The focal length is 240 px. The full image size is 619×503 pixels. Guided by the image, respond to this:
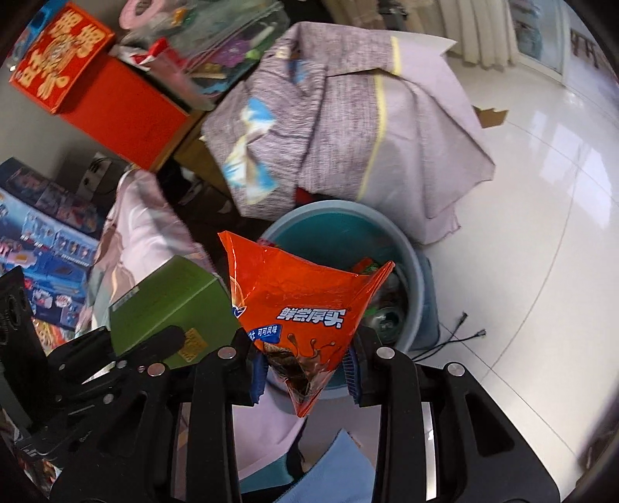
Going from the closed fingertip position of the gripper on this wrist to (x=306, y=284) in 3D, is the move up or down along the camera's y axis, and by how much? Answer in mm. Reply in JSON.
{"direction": "up", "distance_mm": 21}

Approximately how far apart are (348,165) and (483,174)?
40.3 cm

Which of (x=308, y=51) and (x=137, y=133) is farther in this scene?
(x=137, y=133)

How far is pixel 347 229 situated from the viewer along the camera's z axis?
32.6cm

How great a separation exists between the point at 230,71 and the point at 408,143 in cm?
43.6

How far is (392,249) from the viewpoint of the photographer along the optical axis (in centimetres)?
26.3

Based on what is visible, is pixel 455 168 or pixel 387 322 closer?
pixel 387 322

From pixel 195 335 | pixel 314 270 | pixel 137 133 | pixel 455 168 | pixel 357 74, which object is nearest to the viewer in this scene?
pixel 314 270

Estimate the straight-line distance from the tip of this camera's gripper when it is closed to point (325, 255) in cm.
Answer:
26.7

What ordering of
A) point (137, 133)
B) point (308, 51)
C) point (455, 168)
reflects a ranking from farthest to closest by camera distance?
point (137, 133), point (455, 168), point (308, 51)

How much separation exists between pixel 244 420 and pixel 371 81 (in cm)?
44.7

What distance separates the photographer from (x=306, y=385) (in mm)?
85

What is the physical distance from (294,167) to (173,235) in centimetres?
22.5

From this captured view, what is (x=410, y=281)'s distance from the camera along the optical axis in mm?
212

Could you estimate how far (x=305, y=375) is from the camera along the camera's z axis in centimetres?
8.4

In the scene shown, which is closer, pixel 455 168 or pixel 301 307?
pixel 301 307

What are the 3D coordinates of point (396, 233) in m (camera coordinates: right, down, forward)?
(0.093, -0.016, 0.234)

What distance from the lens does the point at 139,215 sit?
1.213 ft

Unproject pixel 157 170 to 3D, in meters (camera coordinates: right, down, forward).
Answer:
(-0.375, -0.199, 0.493)

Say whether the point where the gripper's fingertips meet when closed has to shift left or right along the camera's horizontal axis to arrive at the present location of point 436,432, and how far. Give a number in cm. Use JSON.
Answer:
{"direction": "right", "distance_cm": 4.1}

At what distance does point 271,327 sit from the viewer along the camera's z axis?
89 millimetres

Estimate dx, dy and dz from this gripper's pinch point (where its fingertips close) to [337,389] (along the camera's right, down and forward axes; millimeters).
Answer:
(31, 107, 83)

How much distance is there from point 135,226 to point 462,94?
648mm

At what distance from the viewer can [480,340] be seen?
462mm

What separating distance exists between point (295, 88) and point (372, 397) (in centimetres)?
35.9

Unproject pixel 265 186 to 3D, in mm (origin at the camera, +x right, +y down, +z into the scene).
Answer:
(-54, -85, 310)

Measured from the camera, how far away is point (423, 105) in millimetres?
282
